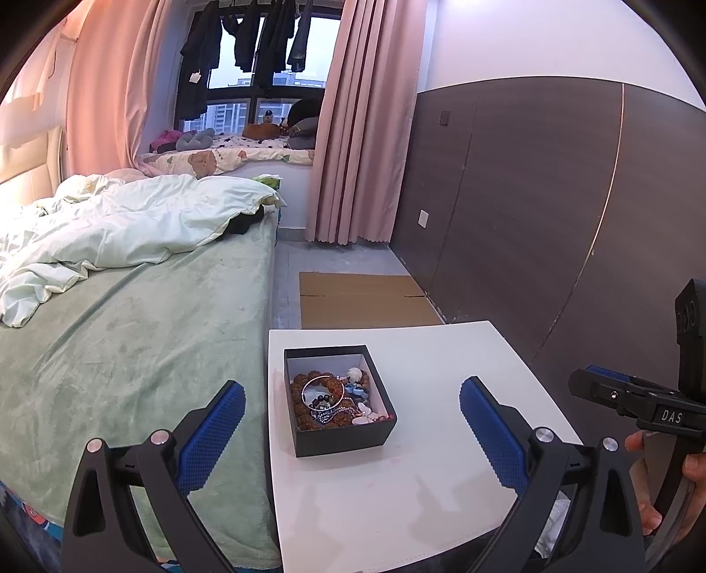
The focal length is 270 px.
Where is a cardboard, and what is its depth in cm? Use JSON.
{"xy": [334, 301], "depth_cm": 135.9}
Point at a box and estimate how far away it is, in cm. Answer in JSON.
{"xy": [336, 361], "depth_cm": 35.3}
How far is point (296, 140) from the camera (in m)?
1.642
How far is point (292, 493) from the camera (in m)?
0.225
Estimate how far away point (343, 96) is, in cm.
128.1
